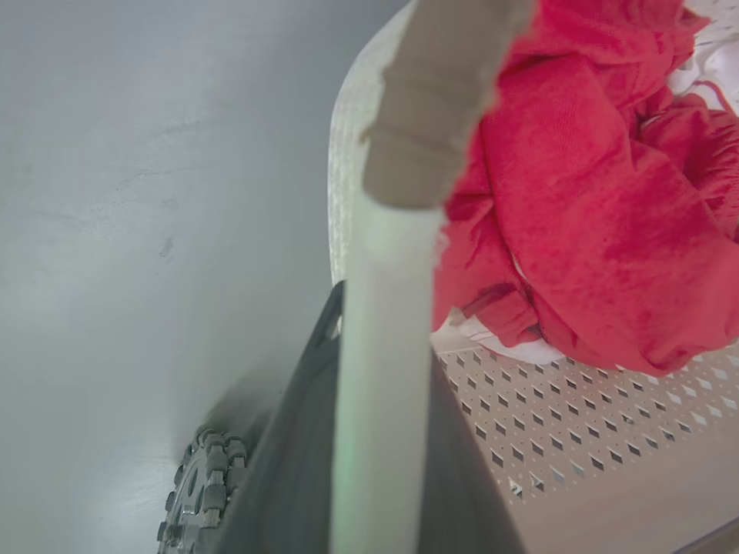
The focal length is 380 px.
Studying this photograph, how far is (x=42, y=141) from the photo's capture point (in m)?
0.17

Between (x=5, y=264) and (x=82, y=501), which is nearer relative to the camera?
(x=5, y=264)

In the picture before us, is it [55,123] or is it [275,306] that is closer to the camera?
[55,123]

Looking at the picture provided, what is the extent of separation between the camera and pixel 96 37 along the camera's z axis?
0.16 meters

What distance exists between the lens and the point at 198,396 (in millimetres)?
254

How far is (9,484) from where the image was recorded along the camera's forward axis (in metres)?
0.25

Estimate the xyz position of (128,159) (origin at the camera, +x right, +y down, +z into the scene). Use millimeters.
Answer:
(-119, -58, 183)

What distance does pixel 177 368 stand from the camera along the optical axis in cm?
24.0

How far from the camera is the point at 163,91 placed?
7.00 inches

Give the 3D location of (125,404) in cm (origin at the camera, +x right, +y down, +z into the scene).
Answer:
(-15.6, 8.2, 24.2)

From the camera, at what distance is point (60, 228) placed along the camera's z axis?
0.19m

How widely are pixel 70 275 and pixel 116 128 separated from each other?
82mm

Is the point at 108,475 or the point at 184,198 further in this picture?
the point at 108,475

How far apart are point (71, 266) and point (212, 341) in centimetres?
8.5

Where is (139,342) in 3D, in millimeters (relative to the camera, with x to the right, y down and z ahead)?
(-137, 39, 226)

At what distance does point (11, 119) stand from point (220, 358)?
0.16 meters

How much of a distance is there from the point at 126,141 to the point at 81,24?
5.1 cm

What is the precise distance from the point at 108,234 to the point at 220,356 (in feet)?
0.32

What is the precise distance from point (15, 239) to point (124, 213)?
5.3 centimetres

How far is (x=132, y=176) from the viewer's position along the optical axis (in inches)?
7.34

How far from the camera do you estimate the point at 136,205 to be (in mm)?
192
